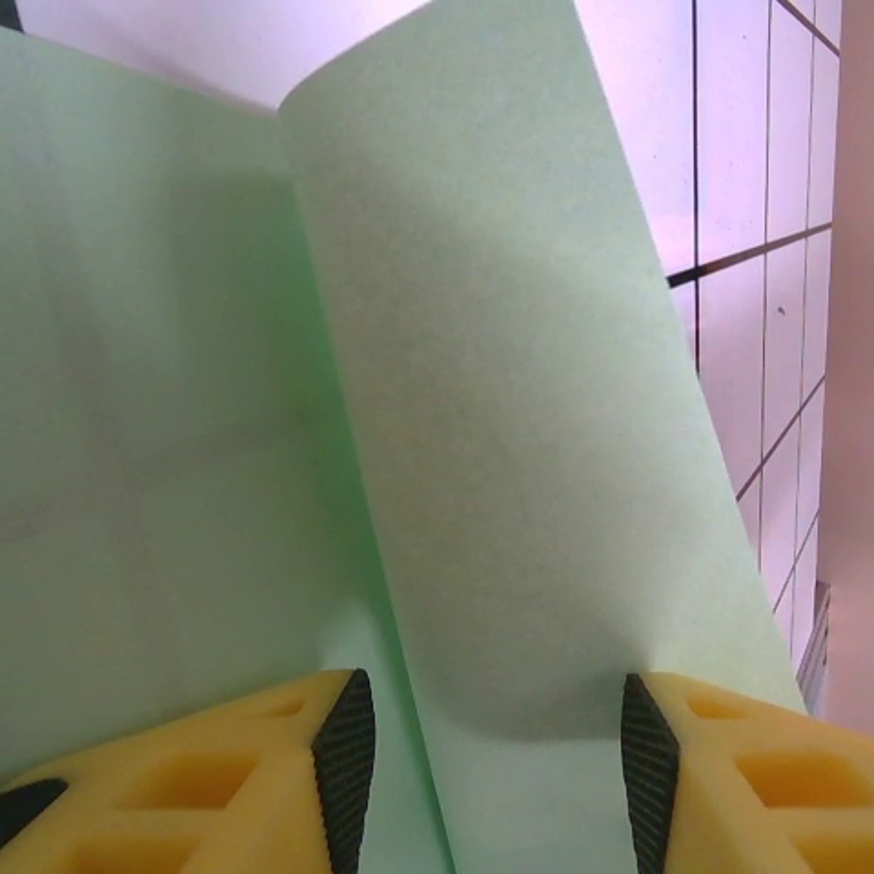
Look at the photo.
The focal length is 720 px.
Question: Depth to the thin pale mint-green paper sheet seen at [559, 536], please. Round it.
Answer: The camera's distance to the thin pale mint-green paper sheet seen at [559, 536] comes out to 3 inches.

Question: Determine whether the gripper is lined up with the thin pale mint-green paper sheet seen at [559, 536] to a tolerance of 0.4 inches. (yes/no)
Answer: no

